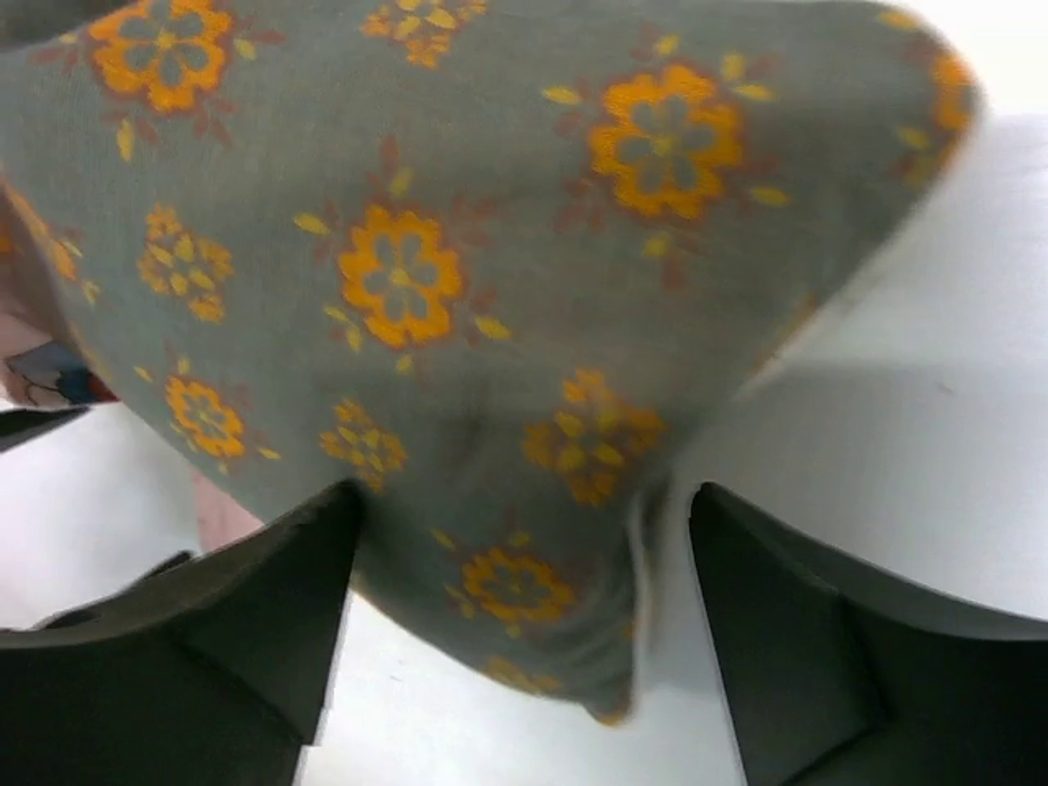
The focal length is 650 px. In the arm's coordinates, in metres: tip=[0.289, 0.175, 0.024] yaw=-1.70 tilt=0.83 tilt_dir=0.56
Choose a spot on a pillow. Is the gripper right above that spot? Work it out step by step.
Pillow: pixel (410, 279)
Spot straight below the gripper: (523, 498)
Gap right in the picture ≈ 0.000 m
Gap up in the picture ≈ 0.051 m
Picture right, in the arm's axes = (cos(yaw), sin(yaw)) = (cos(-1.70), sin(-1.70)) = (-0.129, -0.992)
Picture up, in the arm's axes = (-sin(yaw), cos(yaw)) = (0.992, -0.129)
Move = gap right * picture right + gap up * picture up = 0.000 * (-0.129, -0.992) + 0.051 * (0.992, -0.129) = (0.051, -0.007) m
Goal = tip + move = (0.289, 0.175) + (0.051, -0.007) = (0.340, 0.168) m
Length of the move = sqrt(0.051^2 + (-0.007)^2) = 0.051 m
Lined up (within 0.02 m)? 0.051 >= 0.02, so no
